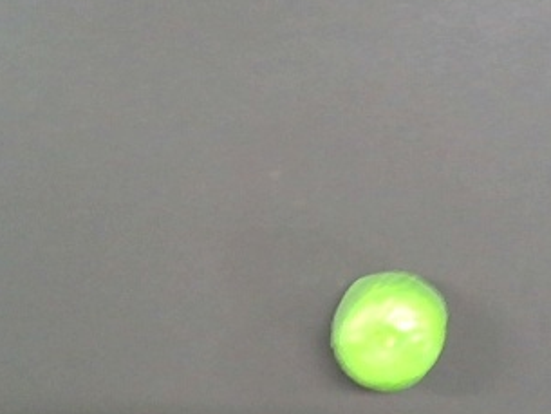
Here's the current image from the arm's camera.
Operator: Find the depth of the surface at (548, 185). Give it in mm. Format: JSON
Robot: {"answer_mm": 451}
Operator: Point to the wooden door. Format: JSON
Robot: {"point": null}
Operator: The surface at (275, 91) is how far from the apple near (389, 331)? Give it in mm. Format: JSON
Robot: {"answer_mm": 180}
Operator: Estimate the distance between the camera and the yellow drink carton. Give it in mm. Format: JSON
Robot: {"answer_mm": null}
